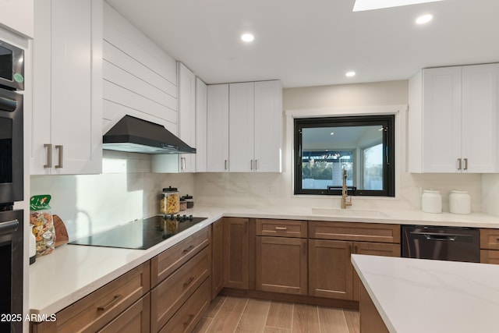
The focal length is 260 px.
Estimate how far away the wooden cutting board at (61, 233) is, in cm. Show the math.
Edge pixels: (55, 214), (58, 247)
True span ≈ 19.4 cm
Span in the image = √((58 - 55)² + (247 - 214)²) = 33 px
Distance = focal length × true span / span in the image = 260 × 19.4 / 33 = 152.8 cm
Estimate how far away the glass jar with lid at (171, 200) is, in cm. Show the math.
Edge pixels: (170, 186), (170, 214)
True span ≈ 28.6 cm
Span in the image = 214 - 186 = 28 px
Distance = focal length × true span / span in the image = 260 × 28.6 / 28 = 265.6 cm
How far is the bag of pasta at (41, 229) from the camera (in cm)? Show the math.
Edge pixels: (39, 194), (45, 254)
True span ≈ 31.9 cm
Span in the image = √((45 - 39)² + (254 - 194)²) = 60 px
Distance = focal length × true span / span in the image = 260 × 31.9 / 60 = 138.2 cm
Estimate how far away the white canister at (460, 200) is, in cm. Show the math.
Edge pixels: (460, 190), (460, 214)
True span ≈ 24.4 cm
Span in the image = 214 - 190 = 24 px
Distance = focal length × true span / span in the image = 260 × 24.4 / 24 = 264.3 cm
